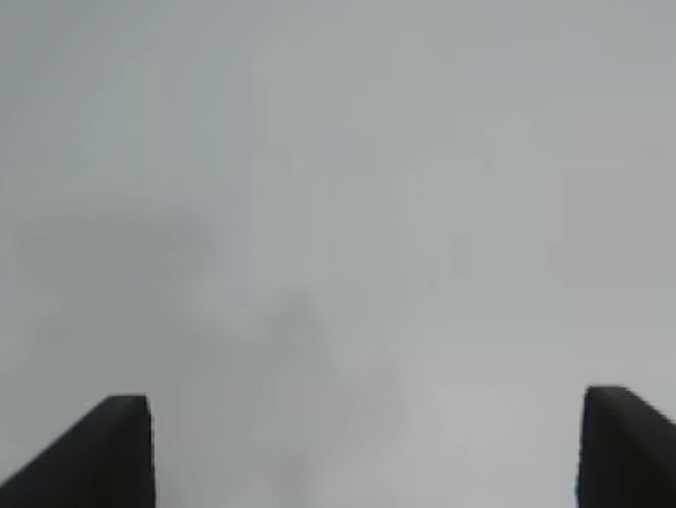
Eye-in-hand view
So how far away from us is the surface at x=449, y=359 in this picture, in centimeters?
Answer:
Approximately 40.2 cm.
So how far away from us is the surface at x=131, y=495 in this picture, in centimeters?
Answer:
Approximately 9.0 cm.
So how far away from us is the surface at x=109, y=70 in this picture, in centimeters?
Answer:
Approximately 51.1 cm.
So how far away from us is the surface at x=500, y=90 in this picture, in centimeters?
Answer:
Approximately 48.6 cm.
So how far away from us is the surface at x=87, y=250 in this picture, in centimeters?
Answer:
Approximately 44.6 cm.
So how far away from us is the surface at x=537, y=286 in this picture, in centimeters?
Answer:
Approximately 41.9 cm.
